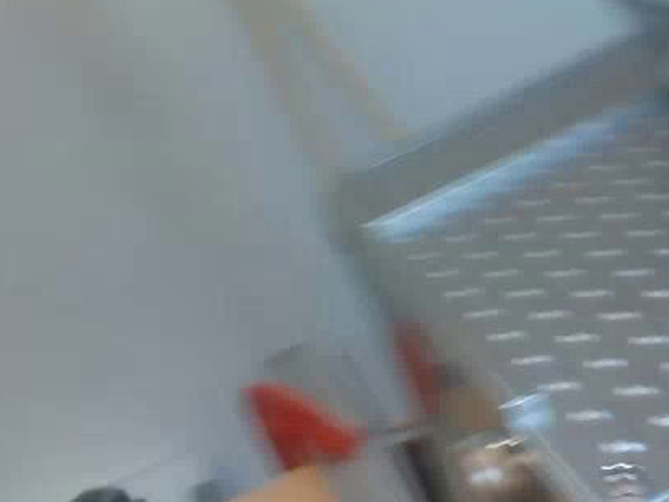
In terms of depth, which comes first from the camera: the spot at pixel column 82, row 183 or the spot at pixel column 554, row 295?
The spot at pixel column 554, row 295
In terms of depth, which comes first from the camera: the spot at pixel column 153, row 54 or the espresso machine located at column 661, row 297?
The espresso machine located at column 661, row 297
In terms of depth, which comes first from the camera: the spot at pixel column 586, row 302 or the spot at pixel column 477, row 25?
The spot at pixel column 586, row 302
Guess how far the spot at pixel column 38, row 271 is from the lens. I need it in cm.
71.2 centimetres
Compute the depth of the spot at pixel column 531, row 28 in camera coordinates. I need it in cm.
72.6 centimetres
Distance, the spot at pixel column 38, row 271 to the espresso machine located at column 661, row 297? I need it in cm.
46.2 centimetres
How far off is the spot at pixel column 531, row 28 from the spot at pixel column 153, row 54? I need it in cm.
27.0 centimetres
